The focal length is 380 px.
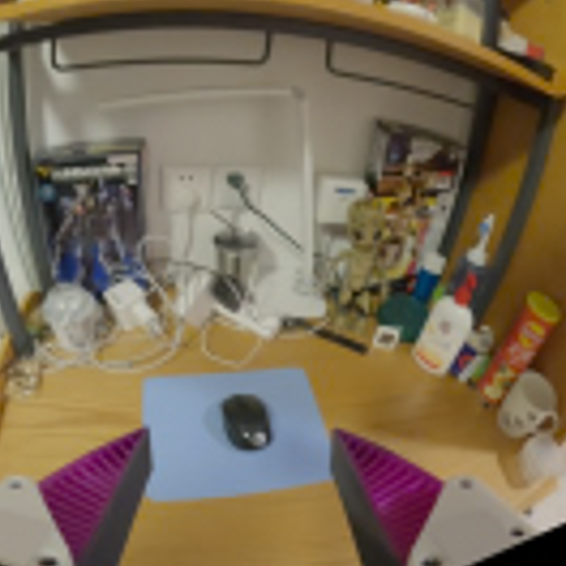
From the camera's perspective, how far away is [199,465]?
0.457 meters

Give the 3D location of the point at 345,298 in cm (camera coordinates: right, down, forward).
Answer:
(11.8, 2.8, 70.4)

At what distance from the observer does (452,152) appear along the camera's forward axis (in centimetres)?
64.6

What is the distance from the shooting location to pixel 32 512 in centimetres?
7.2

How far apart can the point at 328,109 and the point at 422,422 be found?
564mm

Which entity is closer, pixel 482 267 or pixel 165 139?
pixel 165 139

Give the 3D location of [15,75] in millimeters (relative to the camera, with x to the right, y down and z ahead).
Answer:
(-412, -341, 410)

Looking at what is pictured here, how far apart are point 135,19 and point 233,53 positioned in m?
0.194

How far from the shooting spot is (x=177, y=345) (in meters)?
0.629

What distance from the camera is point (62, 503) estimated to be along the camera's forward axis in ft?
0.271

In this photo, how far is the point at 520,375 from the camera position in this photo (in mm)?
549

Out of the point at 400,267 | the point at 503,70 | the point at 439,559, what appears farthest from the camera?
the point at 400,267

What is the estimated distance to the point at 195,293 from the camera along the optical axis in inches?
24.46

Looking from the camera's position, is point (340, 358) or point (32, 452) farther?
point (340, 358)

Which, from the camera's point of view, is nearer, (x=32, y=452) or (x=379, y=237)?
(x=32, y=452)

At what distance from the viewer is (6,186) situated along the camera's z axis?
54.7 cm

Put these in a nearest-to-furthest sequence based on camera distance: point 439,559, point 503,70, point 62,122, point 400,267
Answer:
1. point 439,559
2. point 503,70
3. point 62,122
4. point 400,267

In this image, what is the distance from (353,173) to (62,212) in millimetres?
552

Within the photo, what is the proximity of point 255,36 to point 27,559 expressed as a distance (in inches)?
25.91

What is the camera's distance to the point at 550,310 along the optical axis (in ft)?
1.637

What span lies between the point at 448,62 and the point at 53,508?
0.674 m

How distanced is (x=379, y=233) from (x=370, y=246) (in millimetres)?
30

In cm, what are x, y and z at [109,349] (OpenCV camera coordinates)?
(-30.0, 11.6, 59.8)
